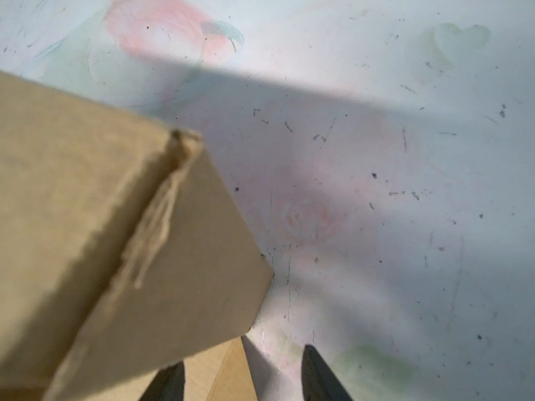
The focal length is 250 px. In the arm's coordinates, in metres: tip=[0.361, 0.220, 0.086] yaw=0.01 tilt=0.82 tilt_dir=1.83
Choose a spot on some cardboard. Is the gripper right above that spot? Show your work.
Cardboard: pixel (4, 212)
Where the gripper would land: (265, 337)
Error right in the image ≈ -0.023 m
Error up in the image ≈ 0.033 m
Image right, in the arm's axes = (cos(yaw), sin(yaw)) = (cos(0.01), sin(0.01)) = (1.000, 0.010)
Image up, in the arm's axes = (-sin(yaw), cos(yaw)) = (-0.010, 1.000)
Move = error right × image right + error up × image up = -0.023 × (1.000, 0.010) + 0.033 × (-0.010, 1.000) = (-0.023, 0.033) m
Target = tip + move = (0.361, 0.220) + (-0.023, 0.033) = (0.338, 0.253) m
Distance to move = √((-0.023)² + 0.033²) = 0.040 m
Lined up (within 0.02 m)? 0.040 ≥ 0.02, so no
